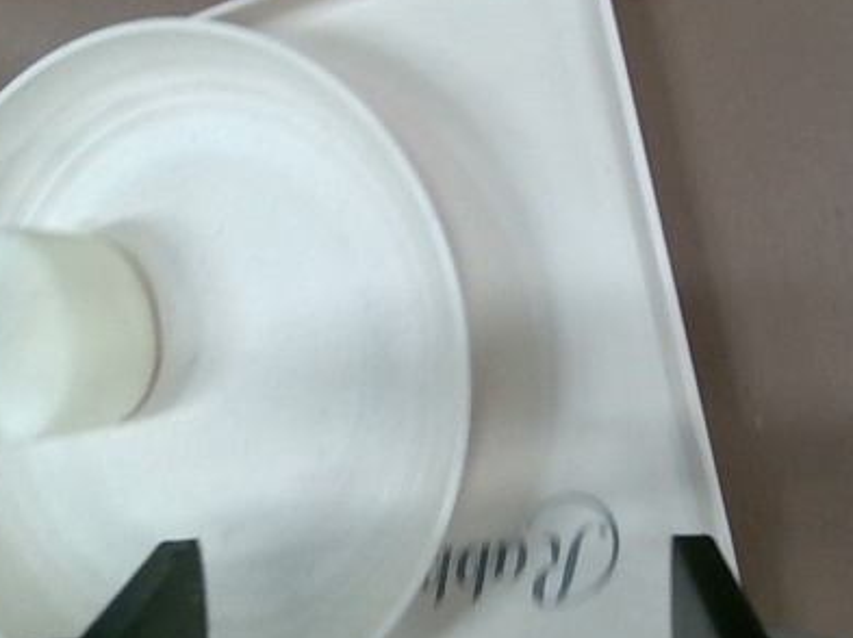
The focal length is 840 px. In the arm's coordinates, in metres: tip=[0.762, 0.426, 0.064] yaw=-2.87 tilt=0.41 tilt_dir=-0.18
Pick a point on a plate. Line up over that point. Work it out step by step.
Plate: at (298, 437)
Spot straight below the gripper: (540, 486)
Offset right in the picture ≈ -0.075 m
Offset up in the picture ≈ 0.010 m
Picture right, in the arm's axes = (cos(yaw), sin(yaw)) = (cos(-2.87), sin(-2.87)) = (-0.963, -0.268)
Picture up, in the arm's axes = (-sin(yaw), cos(yaw)) = (0.268, -0.963)
Move = offset right × picture right + offset up × picture up = -0.075 × (-0.963, -0.268) + 0.010 × (0.268, -0.963) = (0.075, 0.010) m
Target = tip + move = (0.762, 0.426) + (0.075, 0.010) = (0.837, 0.436) m
Length of the move = √(0.075² + 0.010²) = 0.076 m
Lined up already (within 0.02 m)? 0.076 ≥ 0.02, so no
